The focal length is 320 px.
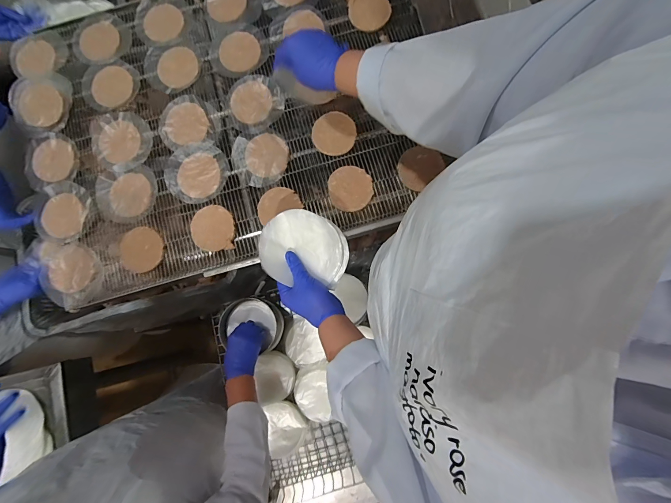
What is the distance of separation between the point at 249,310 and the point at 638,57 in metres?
0.80

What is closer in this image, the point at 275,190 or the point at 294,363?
the point at 275,190

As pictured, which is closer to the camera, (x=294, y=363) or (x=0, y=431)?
(x=0, y=431)

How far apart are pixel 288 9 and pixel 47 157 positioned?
1.873ft

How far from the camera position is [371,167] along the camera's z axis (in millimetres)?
603

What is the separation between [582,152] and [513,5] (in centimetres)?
35.2

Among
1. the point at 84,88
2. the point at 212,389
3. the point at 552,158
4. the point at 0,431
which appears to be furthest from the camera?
the point at 212,389

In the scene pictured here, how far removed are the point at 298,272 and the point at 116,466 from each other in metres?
0.40

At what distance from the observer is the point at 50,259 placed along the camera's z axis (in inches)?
23.93

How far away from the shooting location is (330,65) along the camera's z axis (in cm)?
46.7

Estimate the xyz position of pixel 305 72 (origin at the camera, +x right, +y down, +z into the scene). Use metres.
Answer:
(-0.046, -0.274, 0.486)

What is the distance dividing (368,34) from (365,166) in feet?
0.92

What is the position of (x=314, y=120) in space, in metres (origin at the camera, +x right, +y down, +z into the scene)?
(-0.040, -0.258, 0.627)

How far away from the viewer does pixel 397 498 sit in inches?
10.91

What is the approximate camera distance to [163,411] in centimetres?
70.2

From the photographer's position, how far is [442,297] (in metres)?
0.19

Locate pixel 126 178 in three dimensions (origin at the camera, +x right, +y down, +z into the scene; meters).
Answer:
(-0.413, -0.143, 0.627)

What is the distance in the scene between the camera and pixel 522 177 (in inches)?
7.14

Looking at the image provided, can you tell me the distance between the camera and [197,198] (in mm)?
606

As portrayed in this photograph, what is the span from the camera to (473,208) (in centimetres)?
20.0

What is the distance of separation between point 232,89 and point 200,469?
2.539ft

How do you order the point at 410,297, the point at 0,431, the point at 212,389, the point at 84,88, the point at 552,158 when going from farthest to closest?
the point at 212,389 > the point at 84,88 > the point at 0,431 > the point at 410,297 > the point at 552,158
